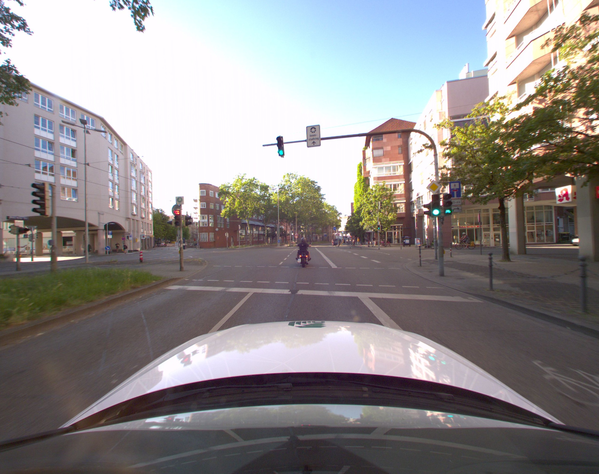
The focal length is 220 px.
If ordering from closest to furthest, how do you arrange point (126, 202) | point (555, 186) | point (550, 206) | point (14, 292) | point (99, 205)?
point (14, 292), point (555, 186), point (550, 206), point (99, 205), point (126, 202)

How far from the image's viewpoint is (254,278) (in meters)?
8.79

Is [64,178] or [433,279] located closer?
[433,279]

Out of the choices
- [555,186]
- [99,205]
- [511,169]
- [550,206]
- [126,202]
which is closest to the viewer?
[511,169]

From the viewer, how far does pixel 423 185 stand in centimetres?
3483

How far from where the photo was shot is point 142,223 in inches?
2023

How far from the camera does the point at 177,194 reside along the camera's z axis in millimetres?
11285

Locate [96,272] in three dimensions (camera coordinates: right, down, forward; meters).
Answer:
(-6.39, 1.11, 6.92)

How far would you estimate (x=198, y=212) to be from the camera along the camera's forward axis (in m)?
61.3

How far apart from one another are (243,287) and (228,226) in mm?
67812

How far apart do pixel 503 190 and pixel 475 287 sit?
6694mm

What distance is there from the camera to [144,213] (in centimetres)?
5315

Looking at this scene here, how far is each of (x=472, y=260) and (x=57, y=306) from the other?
665 inches

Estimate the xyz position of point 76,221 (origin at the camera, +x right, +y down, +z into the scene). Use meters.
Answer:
(-32.47, -2.00, 31.96)

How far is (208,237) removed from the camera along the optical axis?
61.4 metres

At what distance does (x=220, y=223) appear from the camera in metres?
66.6

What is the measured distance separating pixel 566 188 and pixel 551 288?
1184 centimetres

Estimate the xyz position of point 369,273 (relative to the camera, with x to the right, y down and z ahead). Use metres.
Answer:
(2.82, 1.59, 9.57)

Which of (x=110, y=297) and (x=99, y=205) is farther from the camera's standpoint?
(x=99, y=205)

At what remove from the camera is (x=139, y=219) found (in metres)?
49.5

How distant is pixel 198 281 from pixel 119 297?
2838mm

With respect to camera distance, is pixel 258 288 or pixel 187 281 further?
pixel 187 281

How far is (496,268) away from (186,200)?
14.6 meters
